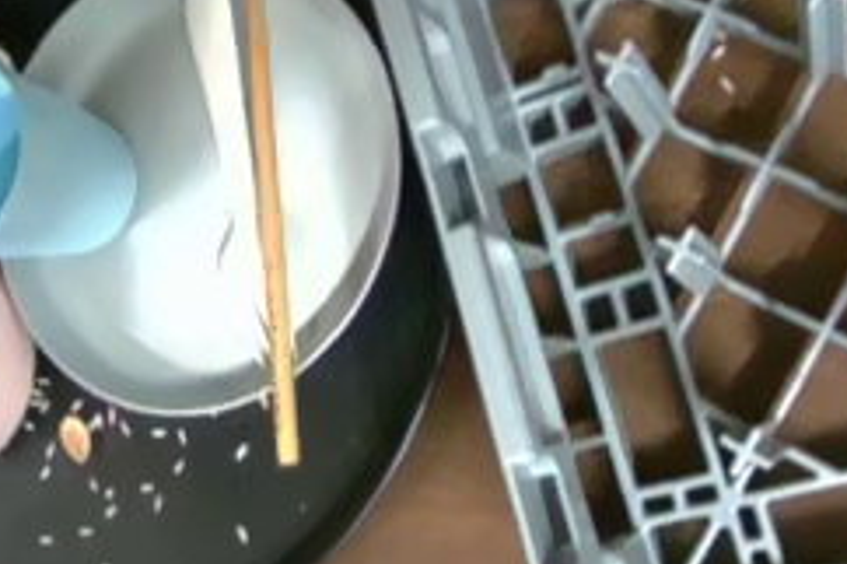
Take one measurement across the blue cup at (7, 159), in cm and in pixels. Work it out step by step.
Real span: about 6.9 cm
Edges: (1, 259), (13, 70)
Apparent span = sqrt((13 - 1)^2 + (259 - 70)^2) = 189 px
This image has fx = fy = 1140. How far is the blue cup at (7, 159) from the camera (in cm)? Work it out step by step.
Distance from the camera = focal length * real span / apparent span = 1140 * 6.9 / 189 = 41.6 cm
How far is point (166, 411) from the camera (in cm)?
44.1
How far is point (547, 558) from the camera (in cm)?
29.5
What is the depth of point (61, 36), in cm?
48.8
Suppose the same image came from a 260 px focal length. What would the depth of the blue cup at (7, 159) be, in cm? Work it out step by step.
Distance from the camera = focal length * real span / apparent span = 260 * 6.9 / 189 = 9.5 cm
